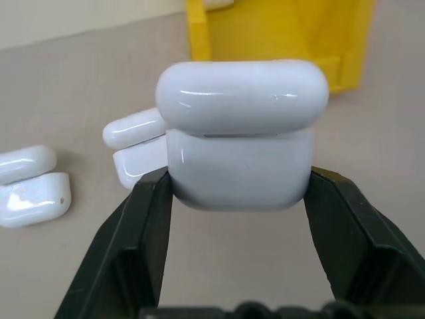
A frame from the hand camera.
Query: distance from camera to the white case at (240, 170) (cm)? Tell me briefly.
Result: The depth of the white case at (240, 170) is 8.3 cm.
Query: Pixel (161, 20) — depth (cm)? Tell me briefly.
Result: From the lens, pixel (161, 20) is about 23.3 cm away.
Query: Tell which is farther away: pixel (385, 237) or pixel (216, 207). Tell me briefly.
Result: Between pixel (385, 237) and pixel (216, 207), the more distant from the lens is pixel (216, 207).
Query: Quick check: how far is pixel (385, 237) from the white case at (240, 170) (cm)? Tell me briefly.
Result: The vector from pixel (385, 237) to the white case at (240, 170) has a length of 4.1 cm.
